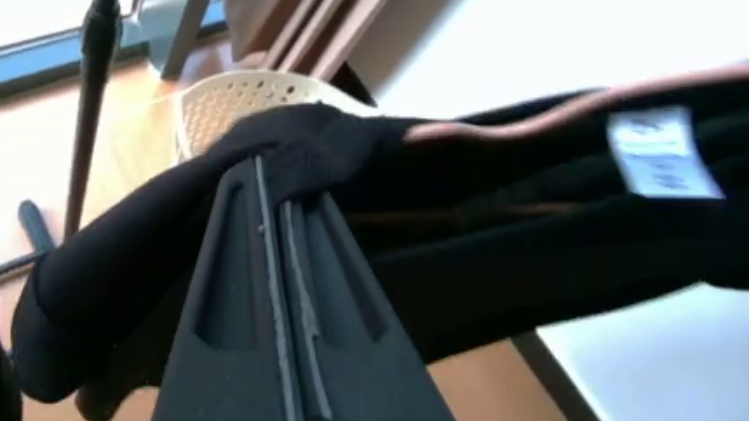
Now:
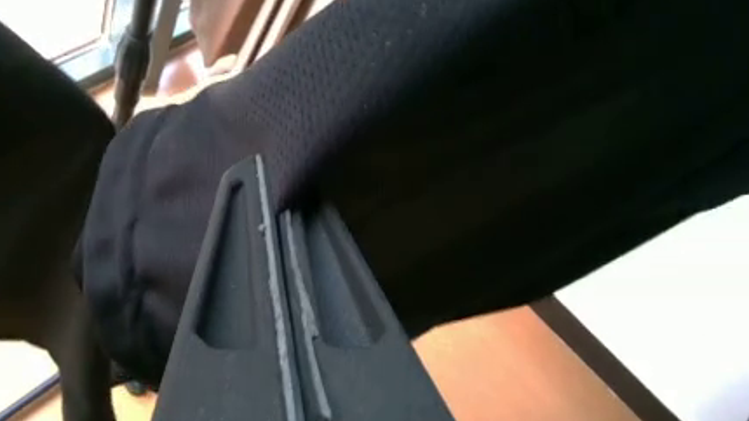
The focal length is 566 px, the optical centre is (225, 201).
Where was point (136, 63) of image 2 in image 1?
[100, 41]
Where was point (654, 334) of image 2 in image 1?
[655, 418]
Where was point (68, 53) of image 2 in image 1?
hidden
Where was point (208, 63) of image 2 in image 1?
[236, 57]
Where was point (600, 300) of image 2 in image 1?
[603, 370]
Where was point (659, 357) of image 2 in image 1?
out of view
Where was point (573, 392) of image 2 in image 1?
out of view
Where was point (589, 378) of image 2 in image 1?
out of view
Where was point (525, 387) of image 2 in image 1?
out of view
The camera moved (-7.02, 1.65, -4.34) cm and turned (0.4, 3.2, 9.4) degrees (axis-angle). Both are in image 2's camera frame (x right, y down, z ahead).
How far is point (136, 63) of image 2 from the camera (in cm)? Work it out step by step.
Same point in image 1: (100, 41)
Lens distortion: small
Without the rotation = (100, 41) rotated by (-0.4, -3.2, -9.4) degrees = (42, 68)
Parallax in x = 42 − 136 = -94 px
Pixels from centre = 42 − 225 = -183 px
Depth = (focal length × move right − pixels from centre × move ahead) ÷ parallax = (566 × (-7.02) − (-183) × (-4.34)) ÷ (-94) = (-3973.32 − 794.22) ÷ (-94) = -4767.54 ÷ (-94) = 50.7 cm
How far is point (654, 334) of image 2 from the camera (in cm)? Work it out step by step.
Same point in image 1: (655, 418)
Lens distortion: too large to triangulate
Depth by eye ≈ 129.3 cm
